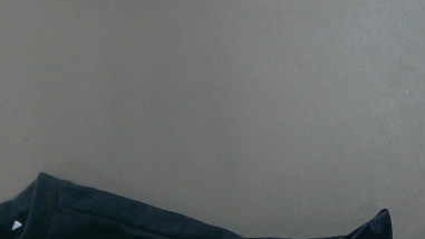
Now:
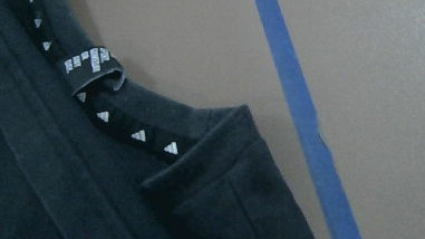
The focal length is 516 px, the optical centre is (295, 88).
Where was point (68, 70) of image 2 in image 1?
out of view
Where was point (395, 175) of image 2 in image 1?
out of view
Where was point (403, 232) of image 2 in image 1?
out of view
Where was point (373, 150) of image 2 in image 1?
out of view
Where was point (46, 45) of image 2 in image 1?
out of view
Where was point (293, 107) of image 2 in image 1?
out of view
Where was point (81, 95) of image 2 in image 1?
out of view
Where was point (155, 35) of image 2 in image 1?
out of view
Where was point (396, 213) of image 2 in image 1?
out of view
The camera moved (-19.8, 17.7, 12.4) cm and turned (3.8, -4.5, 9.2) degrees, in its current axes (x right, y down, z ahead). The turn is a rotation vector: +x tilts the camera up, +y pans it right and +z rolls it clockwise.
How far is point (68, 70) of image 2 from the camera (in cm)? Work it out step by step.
Match in image 1: out of view, so can't triangulate
Estimated depth: about 23.7 cm
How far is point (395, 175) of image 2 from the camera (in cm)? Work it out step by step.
Match in image 1: out of view, so can't triangulate
Estimated depth: about 18.4 cm
